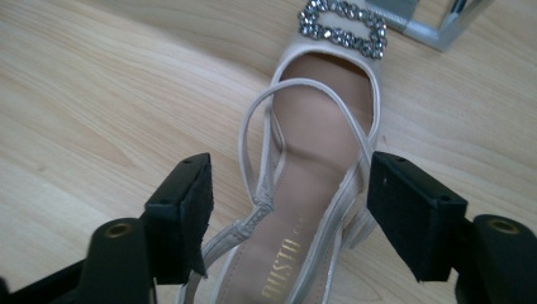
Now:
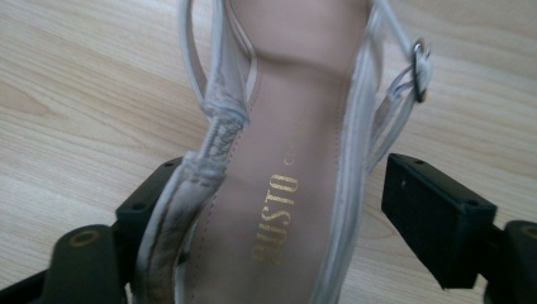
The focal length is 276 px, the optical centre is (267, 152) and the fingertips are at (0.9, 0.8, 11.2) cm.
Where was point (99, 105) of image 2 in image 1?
[166, 164]
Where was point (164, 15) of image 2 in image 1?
[222, 105]
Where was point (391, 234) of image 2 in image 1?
[378, 299]
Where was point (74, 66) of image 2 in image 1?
[154, 134]
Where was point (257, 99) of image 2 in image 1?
[282, 182]
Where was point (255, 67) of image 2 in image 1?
[284, 157]
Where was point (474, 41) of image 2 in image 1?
[456, 151]
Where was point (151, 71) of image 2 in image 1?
[208, 144]
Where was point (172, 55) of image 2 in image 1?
[225, 134]
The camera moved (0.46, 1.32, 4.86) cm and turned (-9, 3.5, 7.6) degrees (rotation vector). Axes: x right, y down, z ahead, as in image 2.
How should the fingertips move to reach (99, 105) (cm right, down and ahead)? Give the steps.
In image 1: (166, 164)
Lens distortion: small
Corrected for the turn = (166, 164) rotated by (9, -3.5, -7.6) degrees = (146, 135)
Parallax in x = 146 − 99 = 47 px
Pixels from centre = 146 − 267 = -121 px
Depth = (focal length × move right − pixels from centre × move ahead) ÷ parallax = (276 × 0.46 − (-121) × 4.86) ÷ 47 = (126.96 − (-588.06)) ÷ 47 = 715.02 ÷ 47 = 15.2 cm
Right of the camera = (x − centre x) × depth ÷ focal length = (99 − 267) × 15.2 ÷ 276 = -9.3 cm
Down from the camera = (y − centre y) × depth ÷ focal length = (105 − 152) × 15.2 ÷ 276 = -2.6 cm
Offset = (right, down, depth) − fingertips = (-9.3, -2.6, 15.2) − (0.9, 0.8, 11.2) = (-10.2, -3.4, 4.0) cm
Would the fingertips close on that exact spot? no
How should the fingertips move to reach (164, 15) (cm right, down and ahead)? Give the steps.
In image 1: (222, 105)
Lens distortion: small
Corrected for the turn = (222, 105) rotated by (9, -3.5, -7.6) degrees = (193, 66)
Parallax in y = 66 − 15 = 51 px
Pixels from centre = 66 − 152 = -86 px
Depth = (focal length × move down − pixels from centre × move ahead) ÷ parallax = (276 × 1.32 − (-86) × 4.86) ÷ 51 = (364.32 − (-417.96)) ÷ 51 = 782.28 ÷ 51 = 15.3 cm
Right of the camera = (x − centre x) × depth ÷ focal length = (164 − 267) × 15.3 ÷ 276 = -5.7 cm
Down from the camera = (y − centre y) × depth ÷ focal length = (15 − 152) × 15.3 ÷ 276 = -7.6 cm
Offset = (right, down, depth) − fingertips = (-5.7, -7.6, 15.3) − (0.9, 0.8, 11.2) = (-6.6, -8.4, 4.1) cm
Would the fingertips close on that exact spot? no
